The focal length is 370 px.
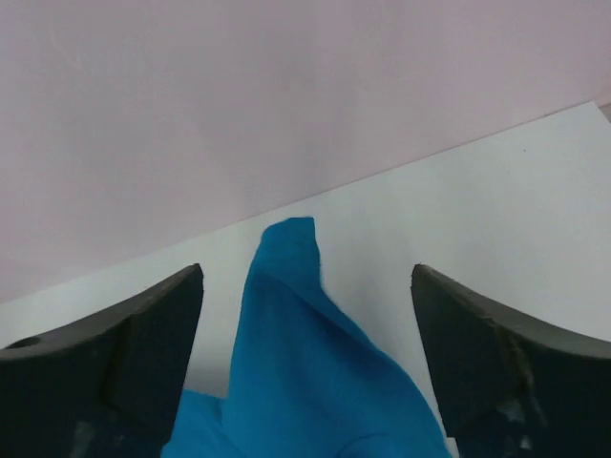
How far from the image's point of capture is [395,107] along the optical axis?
0.374 meters

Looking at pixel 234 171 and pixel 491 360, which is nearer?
pixel 491 360

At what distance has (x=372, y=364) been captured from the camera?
355 millimetres

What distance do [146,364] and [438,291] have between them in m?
0.089

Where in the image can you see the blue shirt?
(287,316)

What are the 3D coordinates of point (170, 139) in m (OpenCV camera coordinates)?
(-0.136, -0.089, 0.362)

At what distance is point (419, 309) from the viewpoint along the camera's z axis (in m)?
0.140

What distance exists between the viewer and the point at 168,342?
11.3 cm

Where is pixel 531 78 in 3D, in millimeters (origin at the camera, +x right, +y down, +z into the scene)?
(222, -154, 371)

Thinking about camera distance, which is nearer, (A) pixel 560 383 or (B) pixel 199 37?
(A) pixel 560 383

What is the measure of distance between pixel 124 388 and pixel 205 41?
272 mm

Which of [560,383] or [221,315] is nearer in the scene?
[560,383]

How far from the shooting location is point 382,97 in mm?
360

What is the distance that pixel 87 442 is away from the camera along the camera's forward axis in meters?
0.075

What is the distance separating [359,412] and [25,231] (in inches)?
17.06

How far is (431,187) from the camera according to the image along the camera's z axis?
430 mm

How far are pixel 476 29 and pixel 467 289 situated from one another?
29.0 centimetres

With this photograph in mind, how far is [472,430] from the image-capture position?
9.6cm
